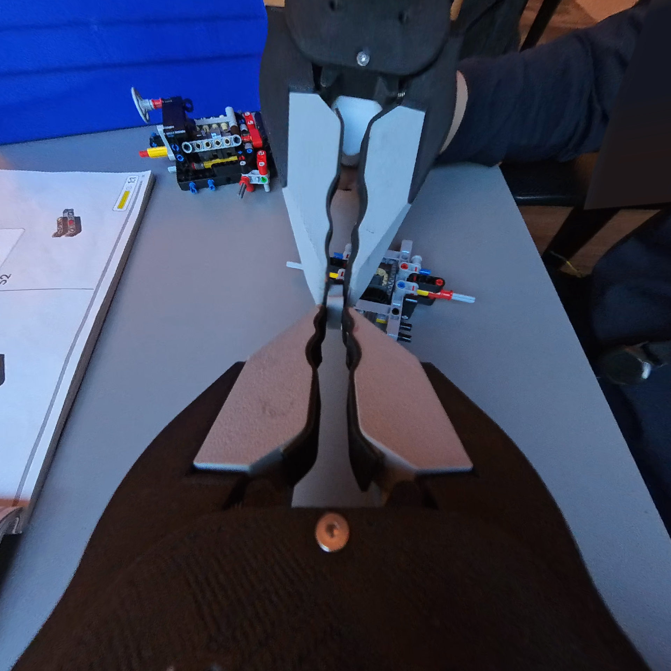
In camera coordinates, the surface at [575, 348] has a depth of 20.1 cm.
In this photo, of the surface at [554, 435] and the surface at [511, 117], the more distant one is the surface at [511, 117].
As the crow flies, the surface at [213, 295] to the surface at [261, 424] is 15.7 cm.
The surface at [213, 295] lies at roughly 20.5 cm from the camera.
